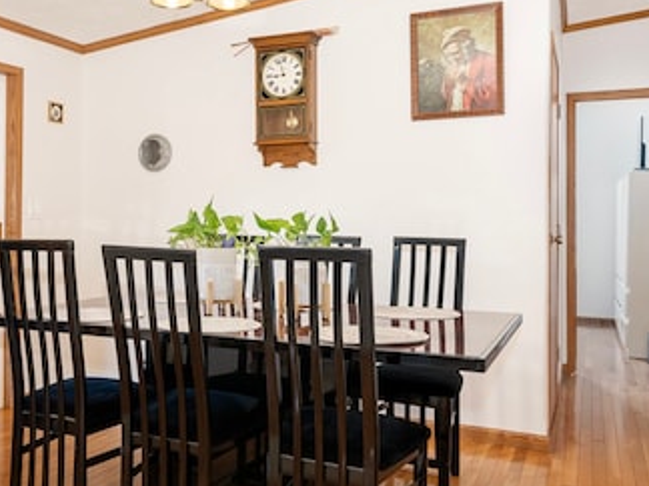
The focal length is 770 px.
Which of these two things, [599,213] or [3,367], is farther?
[599,213]

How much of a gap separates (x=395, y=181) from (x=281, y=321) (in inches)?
75.1

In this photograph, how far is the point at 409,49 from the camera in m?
4.28

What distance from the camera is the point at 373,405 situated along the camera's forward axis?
2177 mm

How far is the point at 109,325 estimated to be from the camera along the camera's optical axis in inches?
105

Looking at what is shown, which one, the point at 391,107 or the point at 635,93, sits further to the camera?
the point at 635,93

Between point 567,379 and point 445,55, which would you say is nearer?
point 445,55

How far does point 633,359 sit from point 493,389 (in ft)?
9.68

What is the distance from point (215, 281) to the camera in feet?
9.66

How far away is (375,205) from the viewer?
4413mm

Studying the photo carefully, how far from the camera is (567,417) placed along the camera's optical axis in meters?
4.74

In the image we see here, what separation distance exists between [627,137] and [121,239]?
5.73 metres

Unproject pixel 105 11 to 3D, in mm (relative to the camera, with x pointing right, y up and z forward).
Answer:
(-1297, 1375, 4391)

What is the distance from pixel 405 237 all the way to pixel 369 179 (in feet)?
1.47

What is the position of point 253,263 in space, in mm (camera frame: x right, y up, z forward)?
(-331, -88, 3518)

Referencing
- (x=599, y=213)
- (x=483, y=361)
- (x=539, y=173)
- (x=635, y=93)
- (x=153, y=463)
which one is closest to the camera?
(x=483, y=361)

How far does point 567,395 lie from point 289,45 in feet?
9.57

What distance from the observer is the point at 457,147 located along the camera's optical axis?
423 cm

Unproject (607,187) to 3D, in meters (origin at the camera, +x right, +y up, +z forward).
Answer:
(2.94, 0.61, 8.51)

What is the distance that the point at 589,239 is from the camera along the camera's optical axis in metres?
8.64

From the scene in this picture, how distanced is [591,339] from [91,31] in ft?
17.9

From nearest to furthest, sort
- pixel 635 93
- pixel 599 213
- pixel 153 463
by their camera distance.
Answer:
1. pixel 153 463
2. pixel 635 93
3. pixel 599 213

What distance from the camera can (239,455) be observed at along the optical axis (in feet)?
9.92
